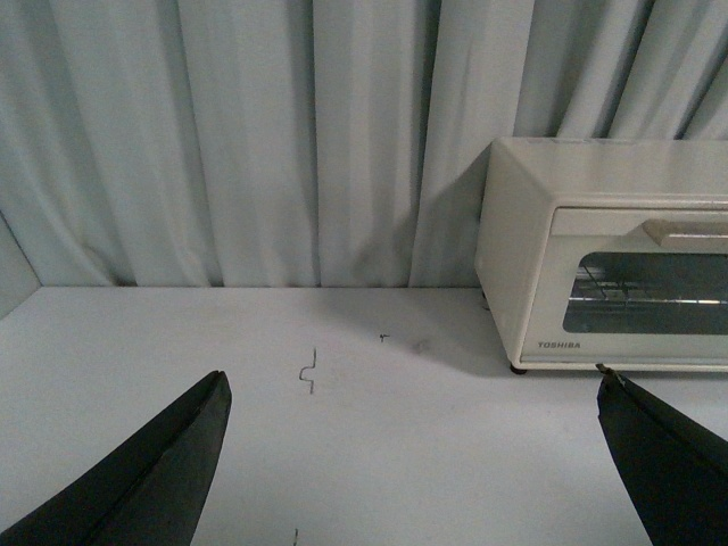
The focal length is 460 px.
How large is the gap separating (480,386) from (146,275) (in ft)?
1.475

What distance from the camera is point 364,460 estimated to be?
38.5 centimetres

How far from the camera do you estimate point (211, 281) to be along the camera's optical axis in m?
0.624

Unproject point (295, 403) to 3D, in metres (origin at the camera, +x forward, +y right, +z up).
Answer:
(0.442, -0.067, -0.120)

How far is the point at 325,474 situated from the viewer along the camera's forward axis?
37.2 centimetres

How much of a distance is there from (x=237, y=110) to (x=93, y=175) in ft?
0.652

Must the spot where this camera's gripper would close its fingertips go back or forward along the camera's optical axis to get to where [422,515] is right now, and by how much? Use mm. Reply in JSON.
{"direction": "forward", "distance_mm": 238}

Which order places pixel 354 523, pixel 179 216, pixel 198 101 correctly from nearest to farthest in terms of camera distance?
pixel 354 523, pixel 198 101, pixel 179 216

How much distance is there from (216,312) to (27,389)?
0.207m

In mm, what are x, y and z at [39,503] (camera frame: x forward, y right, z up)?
(351, -253, -174)

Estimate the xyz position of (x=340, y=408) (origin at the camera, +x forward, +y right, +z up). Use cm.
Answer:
(43.5, -2.2, -12.4)

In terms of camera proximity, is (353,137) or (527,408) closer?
(527,408)

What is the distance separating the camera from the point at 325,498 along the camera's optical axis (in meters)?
0.353

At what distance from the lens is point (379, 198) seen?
54.2cm

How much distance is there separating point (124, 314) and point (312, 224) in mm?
262

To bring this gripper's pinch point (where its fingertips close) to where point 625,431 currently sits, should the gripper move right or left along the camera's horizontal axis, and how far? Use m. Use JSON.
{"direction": "right", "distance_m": 0.043}

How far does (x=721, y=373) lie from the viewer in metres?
0.471

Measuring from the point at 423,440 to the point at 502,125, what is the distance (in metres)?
0.341

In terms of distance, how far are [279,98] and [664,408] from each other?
47.1 cm

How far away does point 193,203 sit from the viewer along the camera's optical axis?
1.812ft

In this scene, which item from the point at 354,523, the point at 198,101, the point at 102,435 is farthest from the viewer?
the point at 198,101

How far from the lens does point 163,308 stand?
57.9cm

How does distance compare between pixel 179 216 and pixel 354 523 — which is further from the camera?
pixel 179 216

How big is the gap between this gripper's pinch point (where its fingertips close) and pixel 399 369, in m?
0.388

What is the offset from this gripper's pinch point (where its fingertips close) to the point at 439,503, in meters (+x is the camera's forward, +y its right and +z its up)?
(0.247, 0.050, -0.151)

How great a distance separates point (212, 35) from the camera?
0.438 m
